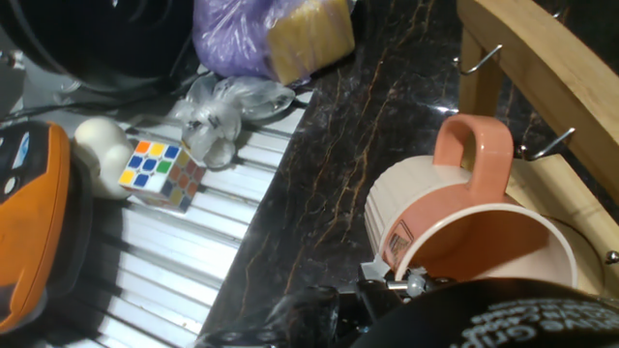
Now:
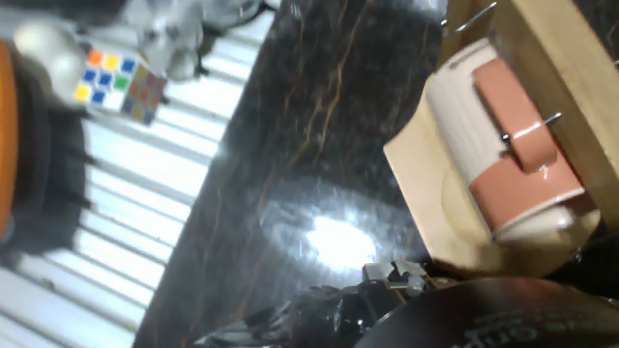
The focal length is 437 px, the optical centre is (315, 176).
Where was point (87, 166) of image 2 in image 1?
[122, 254]
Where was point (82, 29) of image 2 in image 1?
[133, 131]
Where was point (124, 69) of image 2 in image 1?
[167, 155]
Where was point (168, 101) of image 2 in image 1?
[205, 189]
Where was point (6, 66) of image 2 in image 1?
[62, 154]
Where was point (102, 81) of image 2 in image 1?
[146, 167]
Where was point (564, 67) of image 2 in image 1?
[570, 80]
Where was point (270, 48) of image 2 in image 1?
[300, 138]
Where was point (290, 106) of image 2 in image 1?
[319, 188]
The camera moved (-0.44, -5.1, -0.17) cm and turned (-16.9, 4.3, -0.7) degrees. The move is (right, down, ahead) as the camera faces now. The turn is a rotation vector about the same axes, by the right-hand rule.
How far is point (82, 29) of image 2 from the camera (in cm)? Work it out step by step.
Match in image 1: (133, 131)
Lens distortion: small
Without the rotation = (133, 131) rotated by (16.9, -4.3, 0.7) degrees = (78, -15)
Parallax in y = -15 - 29 = -44 px
Pixels from centre = -15 - 176 = -191 px
Depth = (focal length * move down - pixels from centre * move ahead) / parallax = (437 * (-5.1) - (-191) * (-0.17)) / (-44) = (-2228.7 - 32.47) / (-44) = -2261.17 / (-44) = 51.4 cm
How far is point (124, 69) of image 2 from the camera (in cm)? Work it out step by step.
Match in image 1: (167, 155)
Lens distortion: small
Without the rotation = (167, 155) rotated by (16.9, -4.3, 0.7) degrees = (120, 15)
Parallax in y = 15 - 69 = -54 px
Pixels from centre = 15 - 176 = -161 px
Depth = (focal length * move down - pixels from centre * move ahead) / parallax = (437 * (-5.1) - (-161) * (-0.17)) / (-54) = (-2228.7 - 27.37) / (-54) = -2256.07 / (-54) = 41.8 cm
